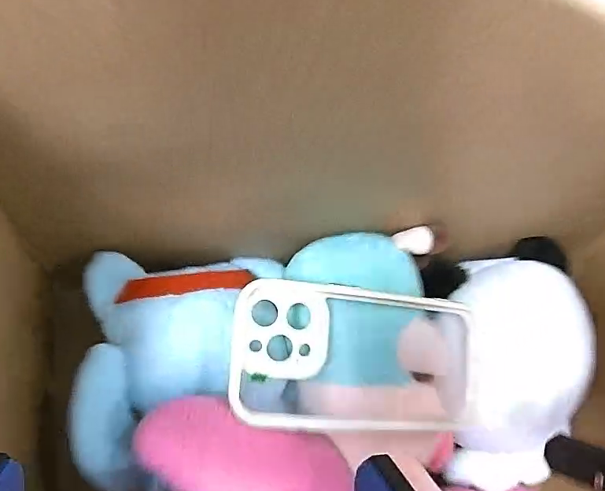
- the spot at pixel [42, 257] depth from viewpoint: 24 cm
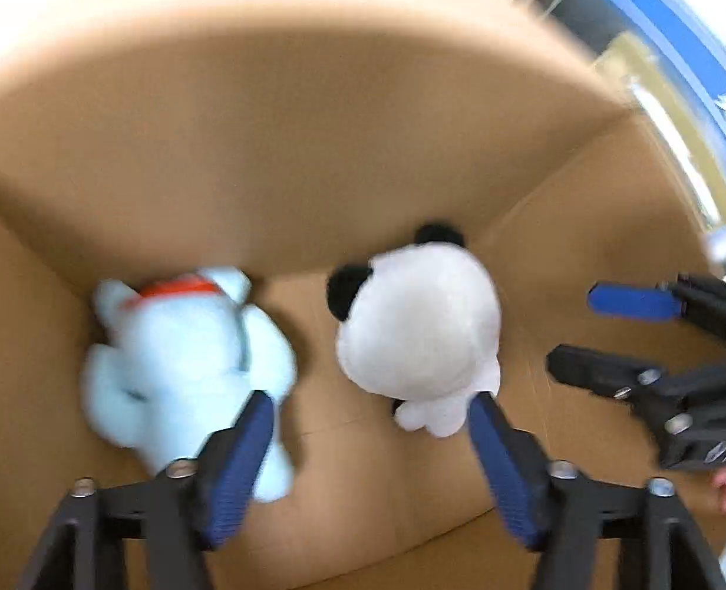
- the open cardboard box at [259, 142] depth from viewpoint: 18 cm
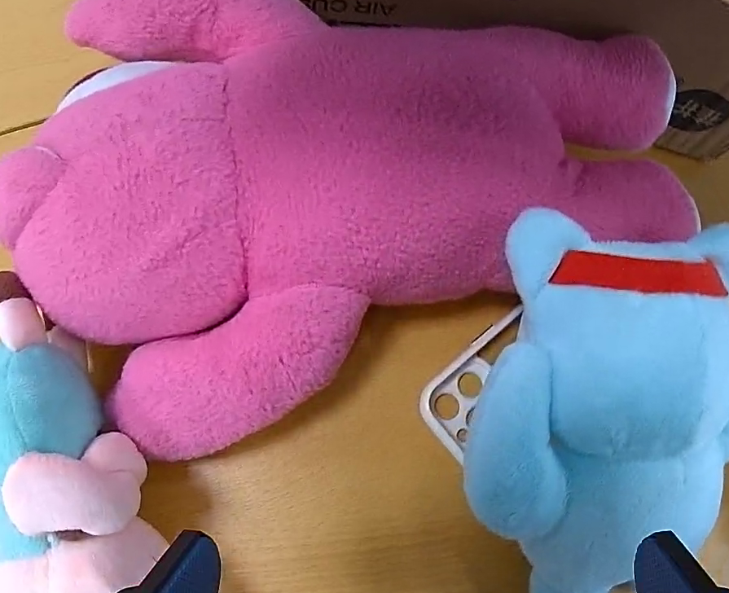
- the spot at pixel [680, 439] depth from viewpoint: 17 cm
